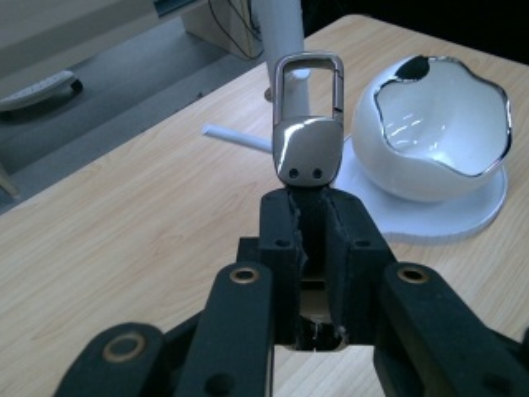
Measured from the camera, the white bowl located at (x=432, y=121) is 36.1 cm away.
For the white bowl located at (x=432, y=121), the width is 13.3 cm.
